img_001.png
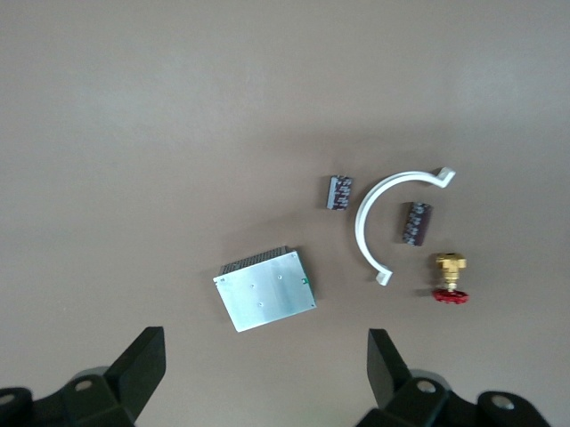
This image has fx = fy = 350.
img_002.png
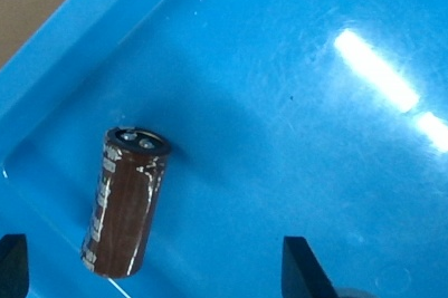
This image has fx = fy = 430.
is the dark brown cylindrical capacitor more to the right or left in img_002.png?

left

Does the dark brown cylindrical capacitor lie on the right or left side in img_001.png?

right

